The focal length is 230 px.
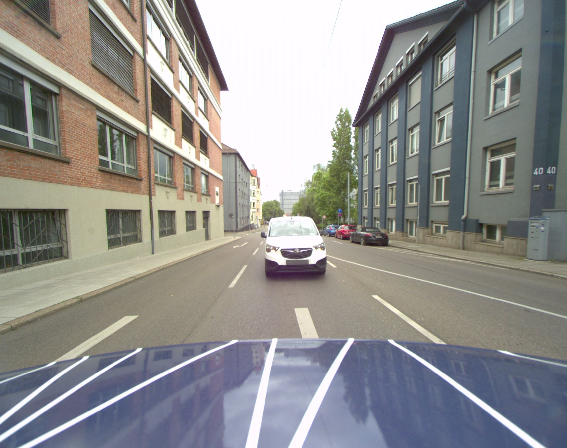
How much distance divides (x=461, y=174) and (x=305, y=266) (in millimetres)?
12089

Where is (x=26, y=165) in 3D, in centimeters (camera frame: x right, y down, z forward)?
(-674, -154, 567)

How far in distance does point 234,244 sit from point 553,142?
62.0 ft

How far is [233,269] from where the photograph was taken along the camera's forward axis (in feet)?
28.3

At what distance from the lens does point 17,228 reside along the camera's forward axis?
18.8 feet

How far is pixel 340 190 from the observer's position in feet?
131

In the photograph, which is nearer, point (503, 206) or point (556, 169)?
point (556, 169)

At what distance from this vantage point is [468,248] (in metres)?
12.5

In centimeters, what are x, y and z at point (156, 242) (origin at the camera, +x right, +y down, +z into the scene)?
(-685, 100, 1192)

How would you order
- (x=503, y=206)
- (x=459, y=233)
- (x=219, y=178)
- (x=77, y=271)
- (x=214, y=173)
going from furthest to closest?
(x=219, y=178) → (x=214, y=173) → (x=459, y=233) → (x=503, y=206) → (x=77, y=271)

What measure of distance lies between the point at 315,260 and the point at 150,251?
919cm

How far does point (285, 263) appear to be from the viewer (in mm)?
6331

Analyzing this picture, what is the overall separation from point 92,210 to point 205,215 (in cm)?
1320

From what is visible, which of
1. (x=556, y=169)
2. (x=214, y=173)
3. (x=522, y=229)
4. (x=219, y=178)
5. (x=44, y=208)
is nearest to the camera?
(x=44, y=208)

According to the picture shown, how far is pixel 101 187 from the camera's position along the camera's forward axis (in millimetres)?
8268

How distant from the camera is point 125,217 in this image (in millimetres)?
9774

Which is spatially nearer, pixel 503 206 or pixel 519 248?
pixel 519 248

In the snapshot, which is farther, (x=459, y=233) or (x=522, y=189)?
(x=459, y=233)

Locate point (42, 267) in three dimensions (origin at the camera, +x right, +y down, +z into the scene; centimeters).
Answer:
(-690, 124, 619)

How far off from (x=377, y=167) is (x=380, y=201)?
11.8 feet

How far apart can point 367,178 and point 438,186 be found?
1094 centimetres

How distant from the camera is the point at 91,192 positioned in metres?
7.78

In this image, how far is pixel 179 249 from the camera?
1469 cm
